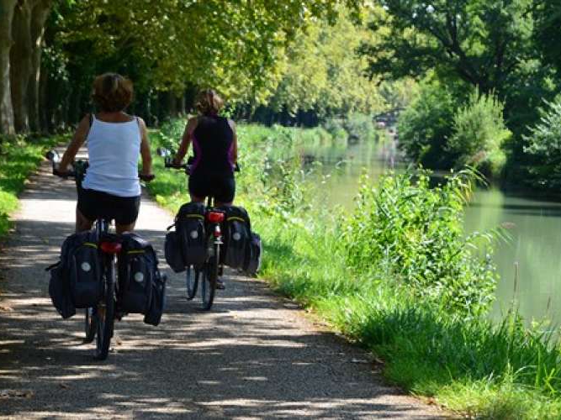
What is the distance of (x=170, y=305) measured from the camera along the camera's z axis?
33.1ft

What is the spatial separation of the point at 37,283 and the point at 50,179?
1434 centimetres

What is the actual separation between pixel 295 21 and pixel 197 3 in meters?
6.17

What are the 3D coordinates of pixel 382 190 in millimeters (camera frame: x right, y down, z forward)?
(1411, -274, 16412)

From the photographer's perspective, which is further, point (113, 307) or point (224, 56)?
point (224, 56)

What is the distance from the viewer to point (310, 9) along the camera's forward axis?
24128 mm

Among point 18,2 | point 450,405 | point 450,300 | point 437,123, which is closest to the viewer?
point 450,405

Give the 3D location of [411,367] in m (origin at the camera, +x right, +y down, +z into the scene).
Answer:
(0.81, 0.98, 7.34)

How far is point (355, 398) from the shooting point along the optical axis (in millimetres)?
6822

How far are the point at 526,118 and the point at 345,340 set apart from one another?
50381 mm

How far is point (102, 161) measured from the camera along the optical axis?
7.60 metres

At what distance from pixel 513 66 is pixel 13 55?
38862mm

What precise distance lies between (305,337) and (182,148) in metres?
2.09

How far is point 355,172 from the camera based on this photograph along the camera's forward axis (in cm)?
5214

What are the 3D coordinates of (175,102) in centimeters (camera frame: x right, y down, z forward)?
(-621, -638, 6985)

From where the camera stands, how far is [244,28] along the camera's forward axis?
1229 inches

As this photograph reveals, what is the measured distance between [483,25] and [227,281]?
56.4 m

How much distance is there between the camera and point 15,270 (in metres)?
11.6

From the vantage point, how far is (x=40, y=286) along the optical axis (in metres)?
10.7

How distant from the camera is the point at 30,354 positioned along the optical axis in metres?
7.68

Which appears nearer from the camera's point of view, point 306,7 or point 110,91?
point 110,91

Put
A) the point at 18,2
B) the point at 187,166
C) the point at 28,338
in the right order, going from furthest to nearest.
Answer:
the point at 18,2
the point at 187,166
the point at 28,338
